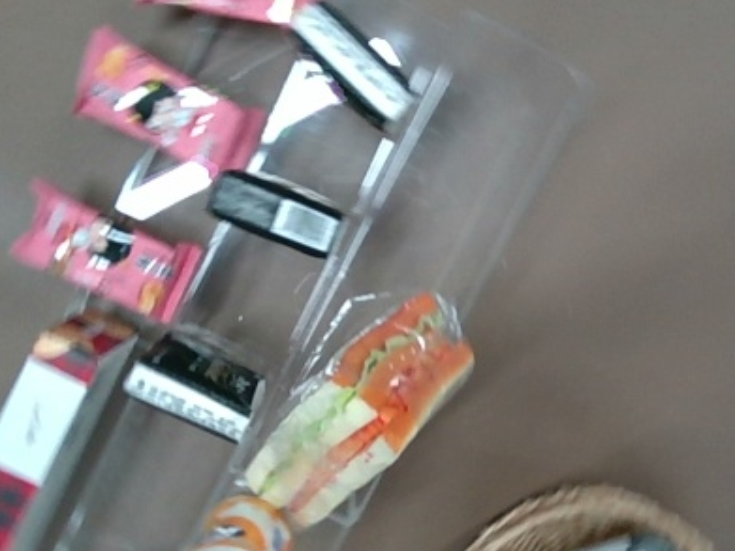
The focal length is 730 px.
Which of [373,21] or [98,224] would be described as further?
[373,21]

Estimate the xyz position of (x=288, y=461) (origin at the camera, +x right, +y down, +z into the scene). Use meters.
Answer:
(-0.040, 0.095, 0.367)

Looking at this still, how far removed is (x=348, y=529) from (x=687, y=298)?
0.33m

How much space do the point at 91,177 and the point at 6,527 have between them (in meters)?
0.25

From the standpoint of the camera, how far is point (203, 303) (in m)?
0.56

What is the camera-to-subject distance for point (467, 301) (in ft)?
1.83

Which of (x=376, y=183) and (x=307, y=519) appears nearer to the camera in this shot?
(x=307, y=519)

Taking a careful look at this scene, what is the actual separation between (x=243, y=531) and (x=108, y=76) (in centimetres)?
30.0

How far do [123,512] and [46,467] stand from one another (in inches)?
5.15

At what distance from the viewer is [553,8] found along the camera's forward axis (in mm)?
532

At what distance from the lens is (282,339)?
563 mm

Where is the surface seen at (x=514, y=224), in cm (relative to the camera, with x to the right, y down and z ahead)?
(11.2, -3.8, 54.9)

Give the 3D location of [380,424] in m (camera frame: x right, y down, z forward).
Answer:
(0.006, 0.065, 0.312)

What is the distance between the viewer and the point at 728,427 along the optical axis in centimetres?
55.6

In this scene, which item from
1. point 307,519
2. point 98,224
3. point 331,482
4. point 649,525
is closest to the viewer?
point 331,482

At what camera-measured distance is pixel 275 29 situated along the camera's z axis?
541 millimetres

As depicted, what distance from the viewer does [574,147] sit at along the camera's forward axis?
54.1 cm

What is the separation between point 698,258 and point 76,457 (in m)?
0.49

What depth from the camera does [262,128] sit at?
1.686 feet

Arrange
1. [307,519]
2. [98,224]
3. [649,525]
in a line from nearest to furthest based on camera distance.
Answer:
[307,519] < [98,224] < [649,525]

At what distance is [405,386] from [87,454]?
337 mm

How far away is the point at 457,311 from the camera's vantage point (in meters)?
0.56
